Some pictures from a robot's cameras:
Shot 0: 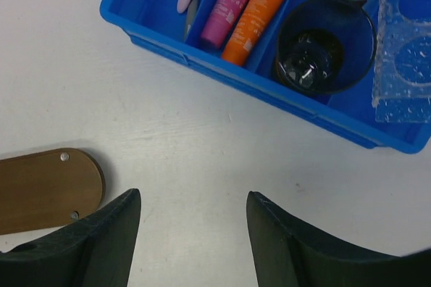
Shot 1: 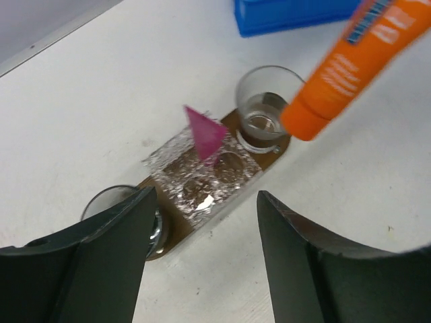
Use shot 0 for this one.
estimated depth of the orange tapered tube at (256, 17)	327 mm
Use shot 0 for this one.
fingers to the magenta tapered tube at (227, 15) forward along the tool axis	259 mm
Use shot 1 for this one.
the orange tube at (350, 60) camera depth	132 mm
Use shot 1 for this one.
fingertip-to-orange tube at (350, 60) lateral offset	73 mm to the right
